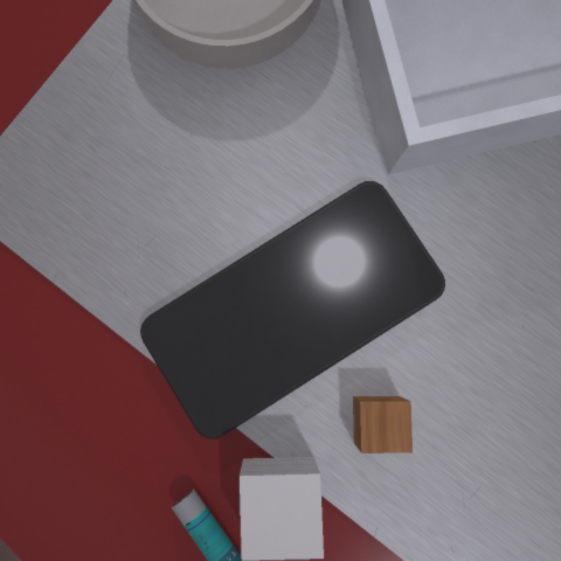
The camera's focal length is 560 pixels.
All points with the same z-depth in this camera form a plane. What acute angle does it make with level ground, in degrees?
About 6°
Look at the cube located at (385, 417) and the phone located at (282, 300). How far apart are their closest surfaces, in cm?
About 1.9 cm
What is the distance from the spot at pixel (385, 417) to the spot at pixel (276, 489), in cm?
About 6.2 cm
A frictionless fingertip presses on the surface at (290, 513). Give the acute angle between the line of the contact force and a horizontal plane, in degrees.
About 90°
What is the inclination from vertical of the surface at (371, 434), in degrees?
About 90°
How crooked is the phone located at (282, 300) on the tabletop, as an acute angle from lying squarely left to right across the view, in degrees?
About 32°
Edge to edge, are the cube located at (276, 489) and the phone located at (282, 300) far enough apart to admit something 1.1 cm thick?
Yep
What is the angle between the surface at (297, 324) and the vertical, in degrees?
About 90°
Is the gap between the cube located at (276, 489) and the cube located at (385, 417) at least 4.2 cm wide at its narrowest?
Nope
